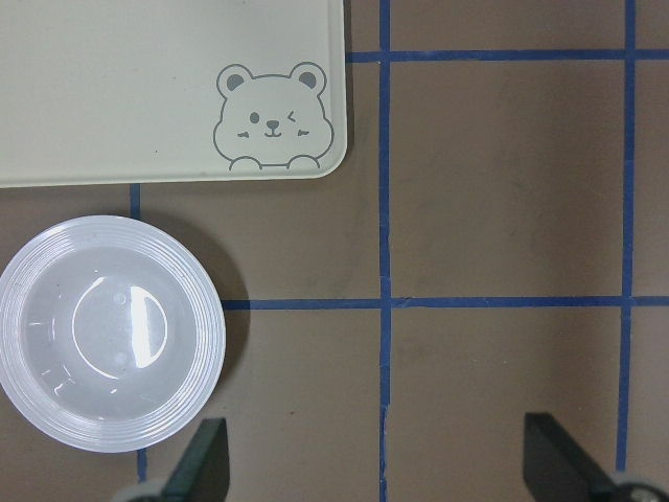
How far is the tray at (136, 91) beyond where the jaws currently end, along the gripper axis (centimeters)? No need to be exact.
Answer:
33 cm
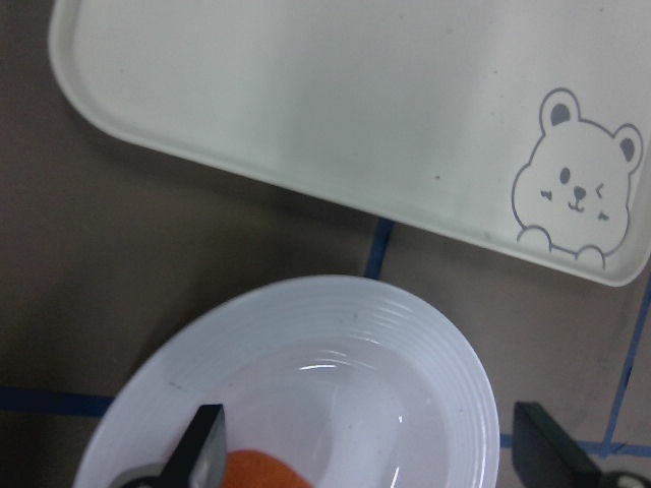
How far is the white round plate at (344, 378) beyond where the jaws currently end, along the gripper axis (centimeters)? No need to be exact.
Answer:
9 cm
